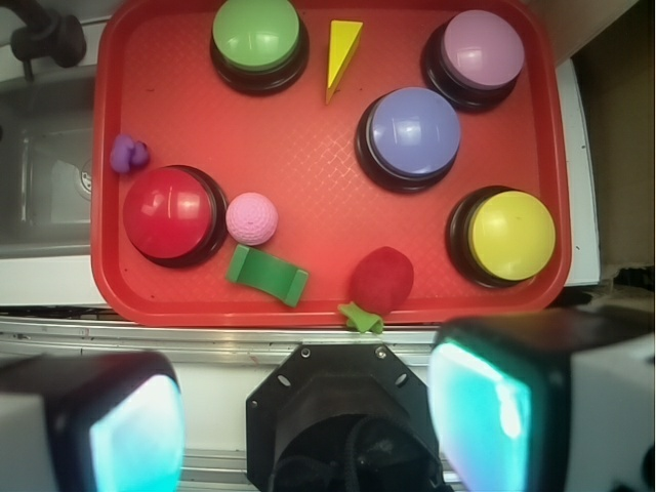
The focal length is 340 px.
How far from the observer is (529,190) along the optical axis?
0.300 m

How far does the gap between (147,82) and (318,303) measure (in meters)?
0.250

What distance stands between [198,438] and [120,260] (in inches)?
6.53

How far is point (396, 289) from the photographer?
0.252 meters

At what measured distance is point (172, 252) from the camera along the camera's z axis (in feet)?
0.861

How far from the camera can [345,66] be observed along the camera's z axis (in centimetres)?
28.5

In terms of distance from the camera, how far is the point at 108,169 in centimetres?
27.7

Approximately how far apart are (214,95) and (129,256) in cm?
15.9

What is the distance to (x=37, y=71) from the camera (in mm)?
295

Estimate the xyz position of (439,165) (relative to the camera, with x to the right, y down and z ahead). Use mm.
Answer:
(100, -67, 262)

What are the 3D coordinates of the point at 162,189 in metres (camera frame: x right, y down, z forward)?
(-0.114, -0.047, 0.256)

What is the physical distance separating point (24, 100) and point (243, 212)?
25.4cm

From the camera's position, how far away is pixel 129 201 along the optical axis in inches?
10.20

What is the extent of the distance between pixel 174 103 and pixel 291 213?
0.144 meters

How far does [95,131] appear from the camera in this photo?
277mm

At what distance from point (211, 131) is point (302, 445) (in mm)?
254

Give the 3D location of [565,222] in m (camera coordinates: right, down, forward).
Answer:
(0.225, -0.025, 0.286)

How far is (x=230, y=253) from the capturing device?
28.8 centimetres
